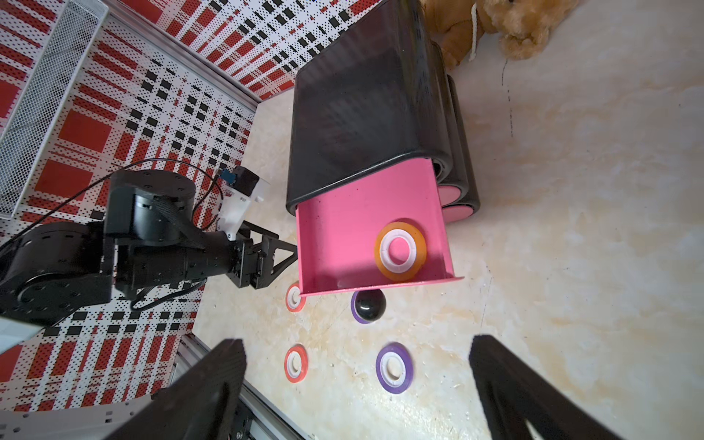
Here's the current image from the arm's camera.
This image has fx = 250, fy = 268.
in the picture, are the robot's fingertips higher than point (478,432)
yes
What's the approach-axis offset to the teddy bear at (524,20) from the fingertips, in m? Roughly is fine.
0.33 meters
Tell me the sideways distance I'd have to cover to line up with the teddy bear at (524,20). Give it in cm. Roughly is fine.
22 centimeters right
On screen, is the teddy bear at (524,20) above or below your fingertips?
above
